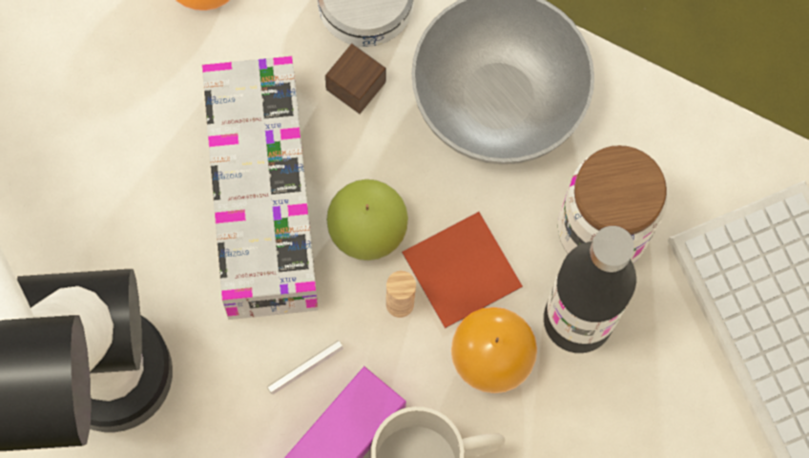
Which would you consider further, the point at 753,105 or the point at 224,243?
the point at 753,105

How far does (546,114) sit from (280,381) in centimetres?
32.8

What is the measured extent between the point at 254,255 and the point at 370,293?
119 mm

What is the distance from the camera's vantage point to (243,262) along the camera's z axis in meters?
1.488

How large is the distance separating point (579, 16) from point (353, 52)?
2.989ft

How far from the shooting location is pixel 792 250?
155.5 centimetres

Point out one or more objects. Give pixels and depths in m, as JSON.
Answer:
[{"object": "tile", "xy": [462, 269], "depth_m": 1.559}, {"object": "mug", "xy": [428, 437], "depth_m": 1.518}]

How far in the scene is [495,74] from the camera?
160.8 centimetres

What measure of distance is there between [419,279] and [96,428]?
296mm

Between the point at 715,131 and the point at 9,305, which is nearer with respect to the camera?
the point at 9,305

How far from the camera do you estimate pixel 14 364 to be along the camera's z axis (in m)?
1.020

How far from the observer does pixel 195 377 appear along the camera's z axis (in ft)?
5.028

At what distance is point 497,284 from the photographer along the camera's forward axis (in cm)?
155.6

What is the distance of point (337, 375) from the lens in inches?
60.44

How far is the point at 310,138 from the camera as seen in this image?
159.2cm

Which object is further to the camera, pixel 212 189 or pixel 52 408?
pixel 212 189

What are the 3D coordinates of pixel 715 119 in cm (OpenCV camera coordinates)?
(27.1, -9.5, 160.4)

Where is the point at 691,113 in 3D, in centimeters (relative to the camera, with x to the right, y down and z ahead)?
(25.1, -10.1, 160.5)
